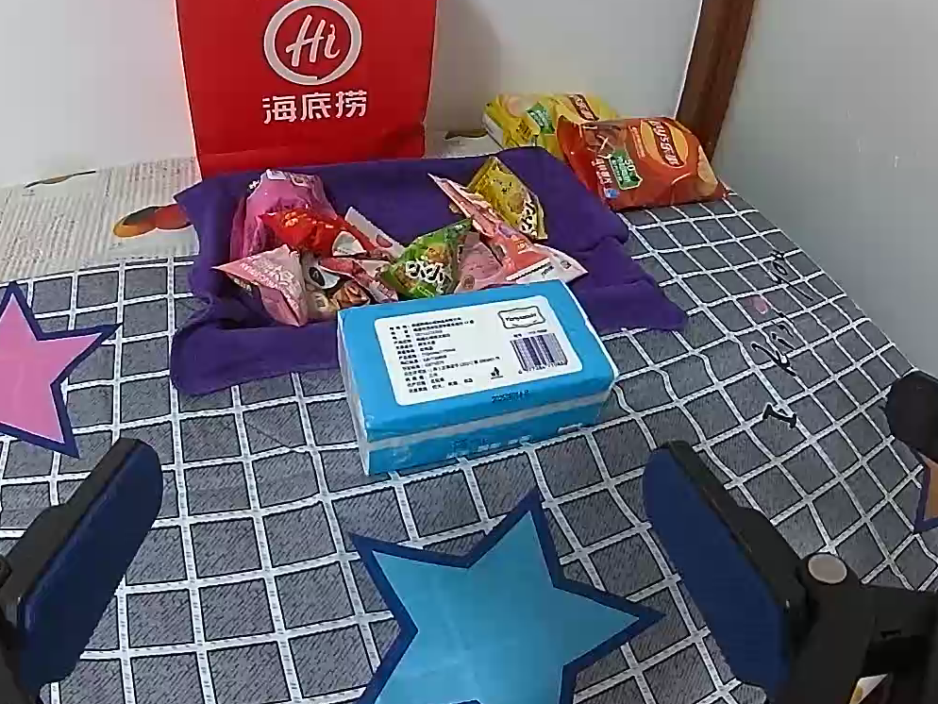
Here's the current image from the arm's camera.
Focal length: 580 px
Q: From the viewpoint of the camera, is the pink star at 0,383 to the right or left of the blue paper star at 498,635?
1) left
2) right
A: 1) left
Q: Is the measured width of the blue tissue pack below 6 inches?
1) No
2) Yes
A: 2) Yes
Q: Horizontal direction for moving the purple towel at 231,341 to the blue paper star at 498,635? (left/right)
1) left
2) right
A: 2) right
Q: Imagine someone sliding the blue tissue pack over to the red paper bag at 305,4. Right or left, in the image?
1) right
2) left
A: 2) left
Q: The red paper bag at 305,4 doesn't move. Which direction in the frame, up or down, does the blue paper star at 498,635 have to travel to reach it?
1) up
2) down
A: 1) up
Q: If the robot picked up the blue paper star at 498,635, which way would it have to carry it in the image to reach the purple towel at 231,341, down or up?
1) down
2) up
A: 2) up
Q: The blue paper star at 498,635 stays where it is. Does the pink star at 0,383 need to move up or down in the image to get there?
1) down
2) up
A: 1) down
